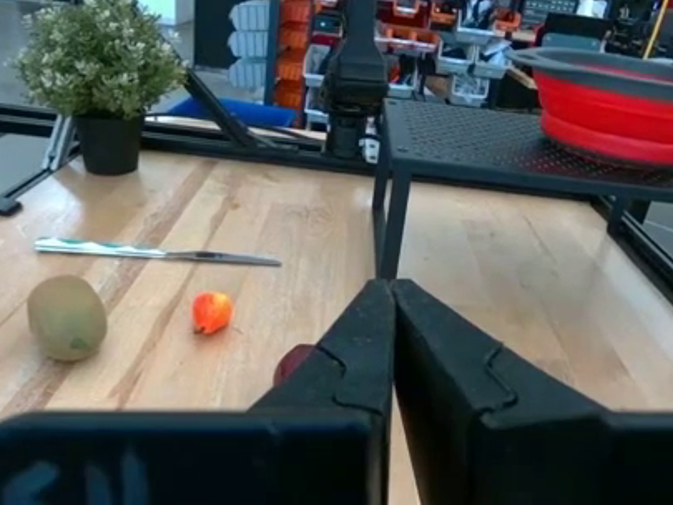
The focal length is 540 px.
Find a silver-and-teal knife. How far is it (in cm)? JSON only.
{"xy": [50, 245], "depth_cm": 50.2}
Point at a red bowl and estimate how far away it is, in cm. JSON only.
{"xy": [633, 108], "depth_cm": 43.3}
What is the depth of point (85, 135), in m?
0.640
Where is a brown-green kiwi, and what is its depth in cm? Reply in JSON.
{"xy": [63, 306], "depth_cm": 36.5}
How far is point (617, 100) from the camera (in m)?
0.436
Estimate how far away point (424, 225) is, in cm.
65.1
